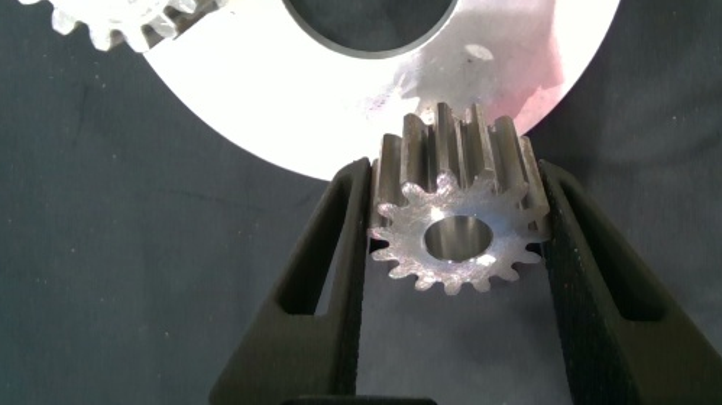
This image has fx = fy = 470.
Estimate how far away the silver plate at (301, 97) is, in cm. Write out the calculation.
Actual size ≈ 12.7 cm
Edge pixels: (146, 54), (592, 54)
Size in pixels = 592 - 146 = 446 px
Depth = focal length × actual size / size in pixels = 470 × 12.7 / 446 = 13.4 cm
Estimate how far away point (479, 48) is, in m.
0.135
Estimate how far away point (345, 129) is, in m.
0.147
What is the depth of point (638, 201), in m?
0.176
